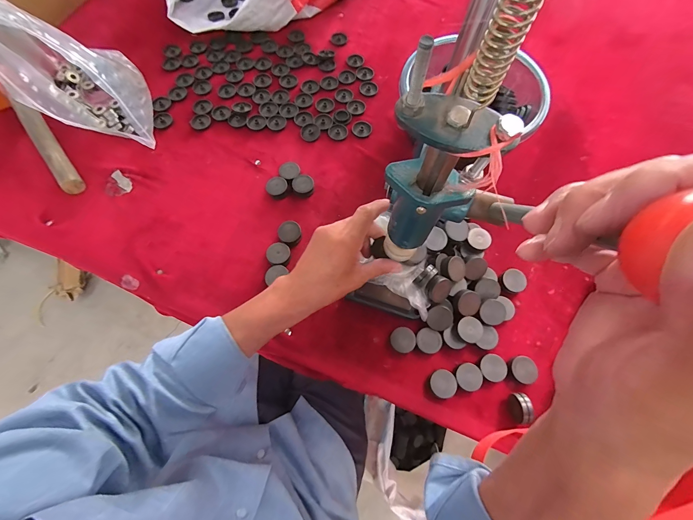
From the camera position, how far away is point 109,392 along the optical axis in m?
0.283

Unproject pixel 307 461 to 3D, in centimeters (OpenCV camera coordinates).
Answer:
(-5.5, 29.0, 42.5)

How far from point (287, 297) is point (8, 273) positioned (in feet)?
5.254

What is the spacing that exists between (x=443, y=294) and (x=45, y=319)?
1455 millimetres

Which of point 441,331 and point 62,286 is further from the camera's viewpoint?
point 62,286

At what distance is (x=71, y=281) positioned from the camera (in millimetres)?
1138

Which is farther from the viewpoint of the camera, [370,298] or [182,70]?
[182,70]

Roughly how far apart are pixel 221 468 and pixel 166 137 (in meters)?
0.509

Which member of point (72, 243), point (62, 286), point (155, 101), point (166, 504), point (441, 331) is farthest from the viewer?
point (62, 286)

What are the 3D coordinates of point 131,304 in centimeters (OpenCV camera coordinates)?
(-82.5, 17.2, 113.7)

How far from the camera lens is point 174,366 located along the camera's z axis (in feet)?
0.995

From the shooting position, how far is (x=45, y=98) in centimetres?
41.8

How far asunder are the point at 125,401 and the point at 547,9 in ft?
3.164

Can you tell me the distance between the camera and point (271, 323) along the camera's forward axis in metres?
0.317

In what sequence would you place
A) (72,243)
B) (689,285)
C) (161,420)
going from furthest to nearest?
(72,243)
(161,420)
(689,285)

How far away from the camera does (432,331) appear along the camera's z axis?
0.385 metres

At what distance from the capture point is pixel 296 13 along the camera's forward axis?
57.2cm

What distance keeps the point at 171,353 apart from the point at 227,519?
0.610 ft

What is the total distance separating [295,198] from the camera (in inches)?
18.23

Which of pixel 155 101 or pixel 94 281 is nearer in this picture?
pixel 155 101

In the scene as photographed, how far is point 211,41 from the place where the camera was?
0.573 m

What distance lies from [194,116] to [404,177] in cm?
46.3

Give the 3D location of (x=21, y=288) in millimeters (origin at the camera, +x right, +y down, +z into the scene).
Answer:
(-1271, 112, 1159)
